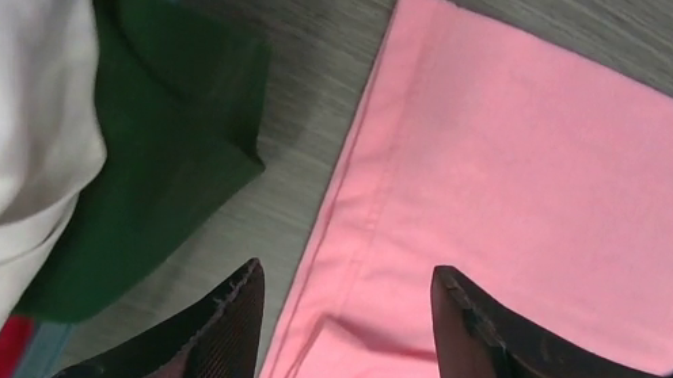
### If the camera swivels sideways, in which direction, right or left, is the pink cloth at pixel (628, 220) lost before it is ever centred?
left

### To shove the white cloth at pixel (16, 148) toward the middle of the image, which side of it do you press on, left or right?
left

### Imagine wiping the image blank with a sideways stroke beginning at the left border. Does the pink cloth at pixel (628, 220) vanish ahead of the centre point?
no

